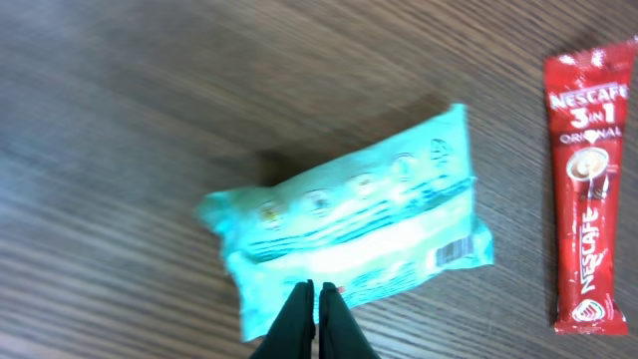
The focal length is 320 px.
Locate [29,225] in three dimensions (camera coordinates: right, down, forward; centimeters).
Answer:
(-13.9, 2.3, 15.5)

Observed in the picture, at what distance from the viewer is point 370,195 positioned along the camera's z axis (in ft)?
0.420

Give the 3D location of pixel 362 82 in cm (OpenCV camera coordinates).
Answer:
(2.1, -4.4, 14.8)

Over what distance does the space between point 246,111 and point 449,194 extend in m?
0.096

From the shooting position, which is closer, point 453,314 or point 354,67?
point 354,67

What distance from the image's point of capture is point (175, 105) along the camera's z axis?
0.478 ft

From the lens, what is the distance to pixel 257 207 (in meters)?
0.125

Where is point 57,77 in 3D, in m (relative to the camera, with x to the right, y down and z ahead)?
(-0.113, -0.044, 0.140)

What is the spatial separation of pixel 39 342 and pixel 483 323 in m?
0.245

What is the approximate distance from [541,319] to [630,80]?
136 millimetres

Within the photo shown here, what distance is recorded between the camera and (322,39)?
5.62 inches

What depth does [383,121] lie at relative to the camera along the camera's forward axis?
0.153m

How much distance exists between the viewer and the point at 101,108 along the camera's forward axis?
0.472ft

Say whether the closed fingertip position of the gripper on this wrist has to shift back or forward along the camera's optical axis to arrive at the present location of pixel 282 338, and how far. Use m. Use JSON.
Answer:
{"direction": "back", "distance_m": 0.033}

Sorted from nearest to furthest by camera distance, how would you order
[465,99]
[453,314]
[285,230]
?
[285,230] → [465,99] → [453,314]

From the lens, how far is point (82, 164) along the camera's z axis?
0.491ft

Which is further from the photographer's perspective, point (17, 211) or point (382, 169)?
point (17, 211)

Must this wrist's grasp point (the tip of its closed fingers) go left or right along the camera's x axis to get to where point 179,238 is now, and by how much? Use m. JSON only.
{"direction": "left", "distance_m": 0.068}

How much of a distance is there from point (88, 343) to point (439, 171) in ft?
0.661

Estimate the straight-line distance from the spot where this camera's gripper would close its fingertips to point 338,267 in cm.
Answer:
4.2

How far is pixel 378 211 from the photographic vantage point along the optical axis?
0.426 feet

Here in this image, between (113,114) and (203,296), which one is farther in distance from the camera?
(203,296)

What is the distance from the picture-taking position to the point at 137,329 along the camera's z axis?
0.173 m

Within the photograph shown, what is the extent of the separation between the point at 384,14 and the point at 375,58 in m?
0.019

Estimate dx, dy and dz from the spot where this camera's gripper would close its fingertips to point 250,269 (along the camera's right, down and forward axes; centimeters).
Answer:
(-2.7, 0.3, 3.8)

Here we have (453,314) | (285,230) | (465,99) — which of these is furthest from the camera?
(453,314)

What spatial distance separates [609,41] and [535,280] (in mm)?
126
